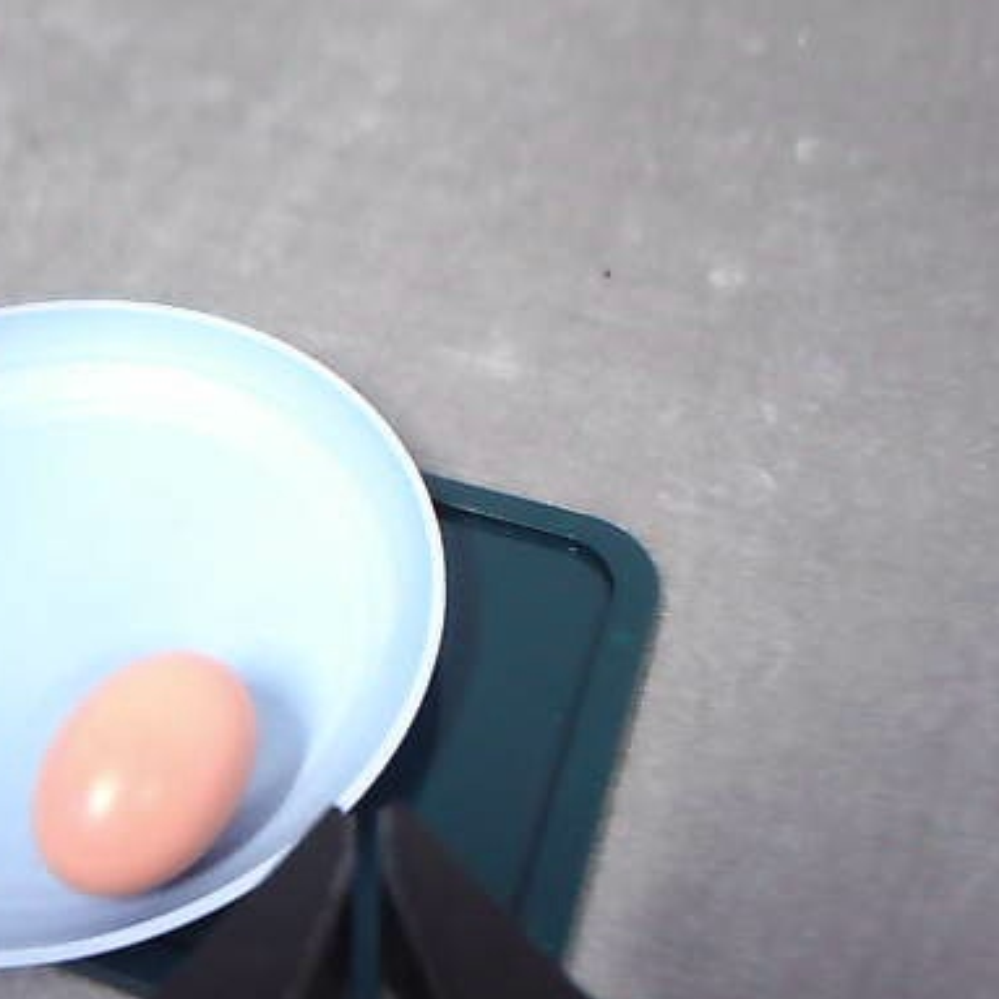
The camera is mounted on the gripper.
**Question:** I'd like to know the width of the small pinkish-brown egg. Tell me briefly.
**Answer:** Best guess: 5.6cm.

